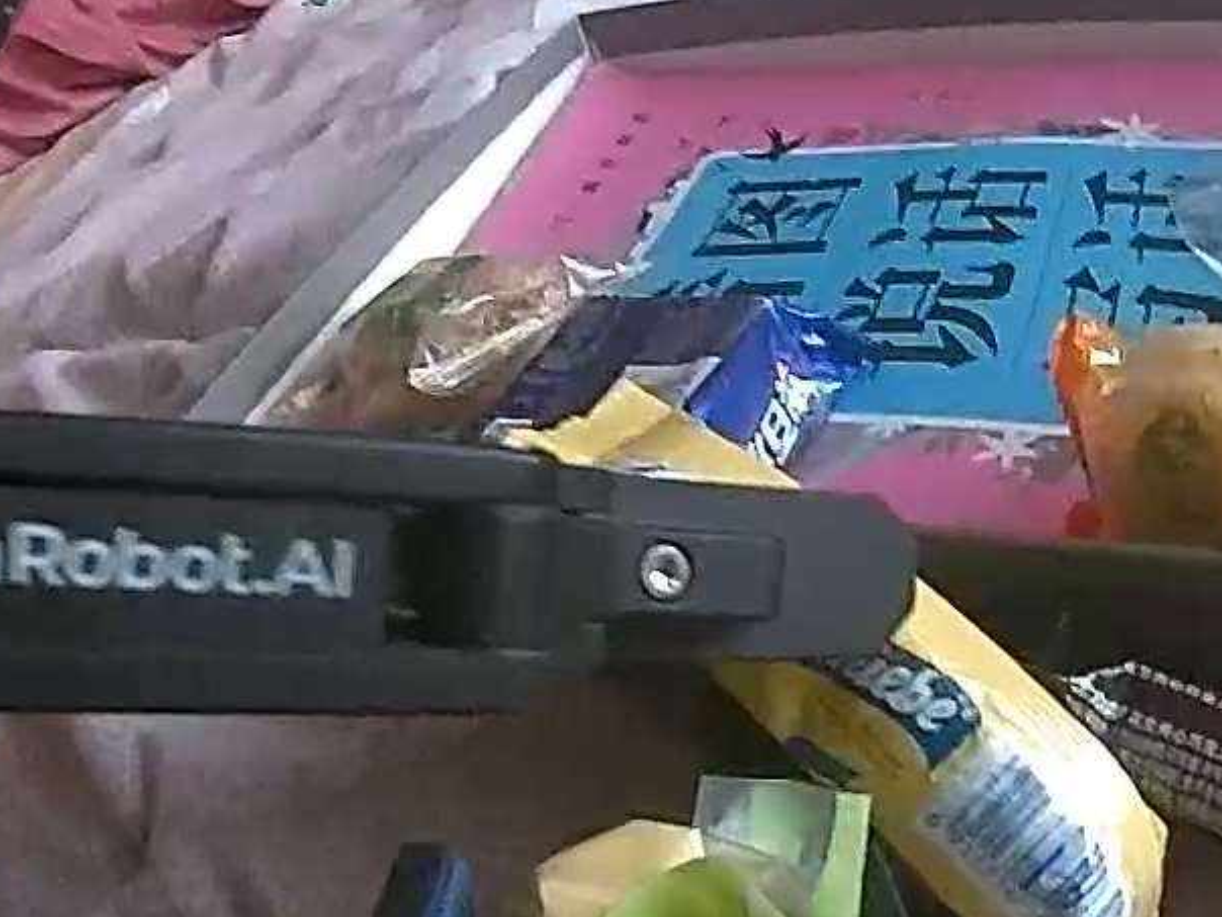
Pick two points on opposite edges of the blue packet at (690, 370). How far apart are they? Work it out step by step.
Real span ≈ 6.3 cm
Edges: (538, 350), (843, 391)
Apparent span = √((843 - 538)² + (391 - 350)²) = 308 px
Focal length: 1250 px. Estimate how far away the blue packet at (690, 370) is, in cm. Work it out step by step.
Distance from the camera = focal length × real span / apparent span = 1250 × 6.3 / 308 = 25.6 cm
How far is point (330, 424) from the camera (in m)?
0.29
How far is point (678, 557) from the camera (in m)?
0.12
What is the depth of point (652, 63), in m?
0.39
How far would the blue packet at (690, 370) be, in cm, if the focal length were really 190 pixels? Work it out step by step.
Distance from the camera = focal length × real span / apparent span = 190 × 6.3 / 308 = 3.9 cm
